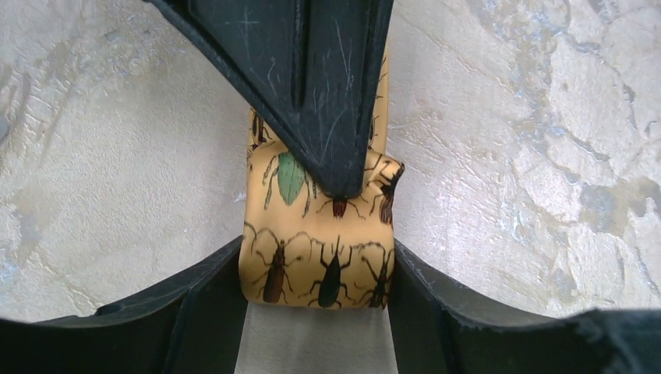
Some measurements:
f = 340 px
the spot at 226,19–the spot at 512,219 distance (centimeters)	15.1
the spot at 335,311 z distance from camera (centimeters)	15.1
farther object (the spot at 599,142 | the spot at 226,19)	spot at 599,142
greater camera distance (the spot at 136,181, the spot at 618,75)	spot at 618,75
